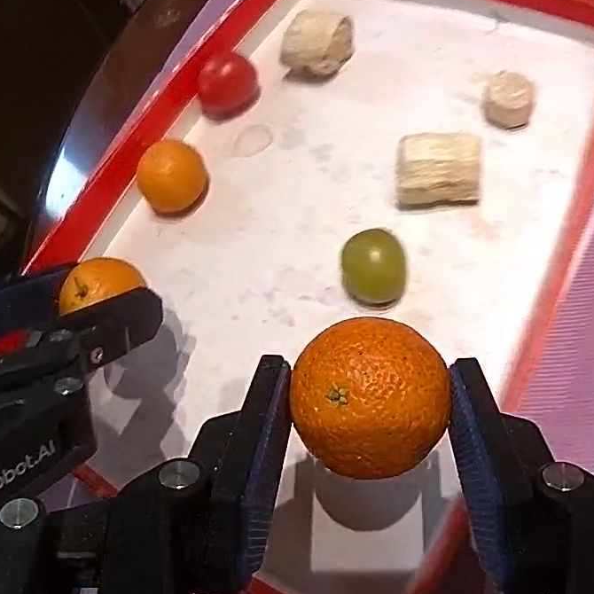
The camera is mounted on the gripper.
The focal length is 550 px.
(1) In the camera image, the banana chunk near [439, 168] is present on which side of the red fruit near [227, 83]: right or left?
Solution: right
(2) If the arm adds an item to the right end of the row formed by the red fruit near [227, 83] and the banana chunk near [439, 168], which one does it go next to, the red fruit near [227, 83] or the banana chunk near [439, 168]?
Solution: the banana chunk
